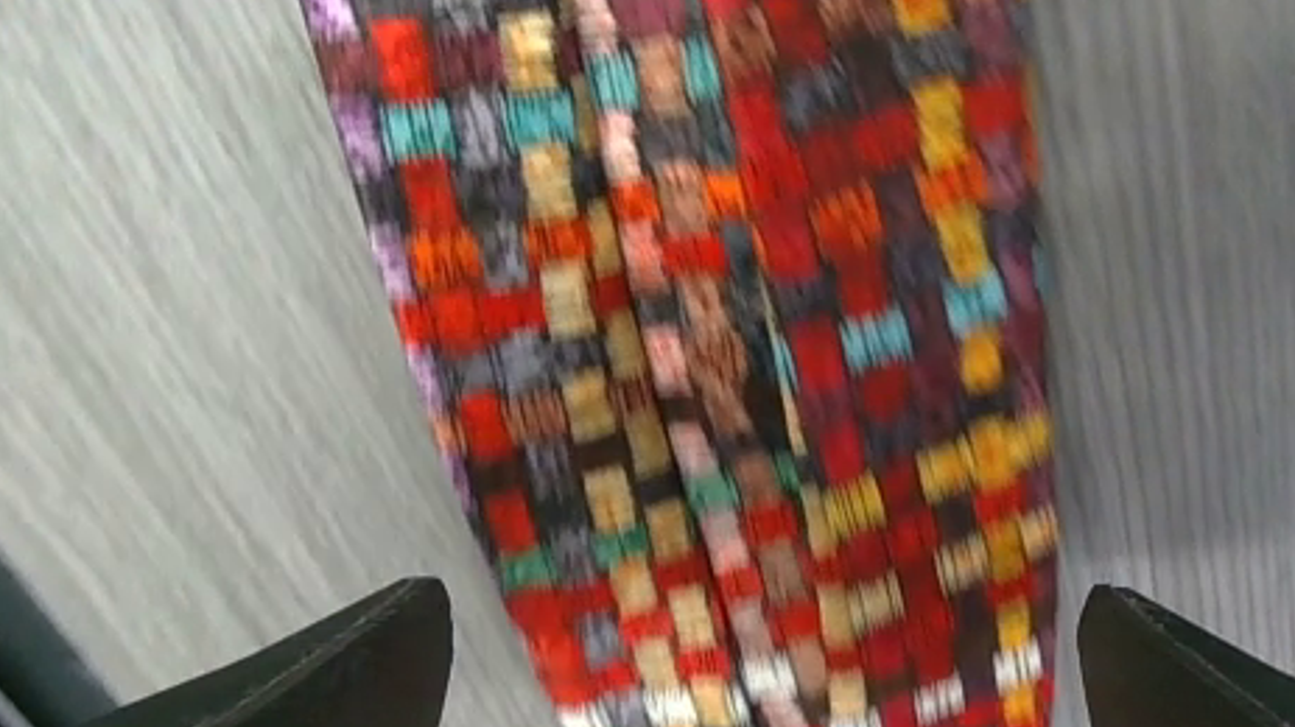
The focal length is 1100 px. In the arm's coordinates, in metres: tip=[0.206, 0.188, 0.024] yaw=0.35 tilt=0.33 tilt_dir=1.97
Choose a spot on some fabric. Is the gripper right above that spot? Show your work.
Fabric: pixel (672, 71)
Going straight down, the gripper lands at: (759, 595)
Offset right in the picture ≈ -0.010 m
Offset up in the picture ≈ 0.069 m
Picture right, in the arm's axes = (cos(yaw), sin(yaw)) = (cos(0.35), sin(0.35)) = (0.939, 0.343)
Picture up, in the arm's axes = (-sin(yaw), cos(yaw)) = (-0.343, 0.939)
Move = offset right * picture right + offset up * picture up = -0.010 * (0.939, 0.343) + 0.069 * (-0.343, 0.939) = (-0.033, 0.061) m
New position = tip + move = (0.206, 0.188) + (-0.033, 0.061) = (0.173, 0.249) m
Length of the move = sqrt((-0.033)^2 + 0.061^2) = 0.069 m
Lined up (within 0.02 m)? 0.069 >= 0.02, so no
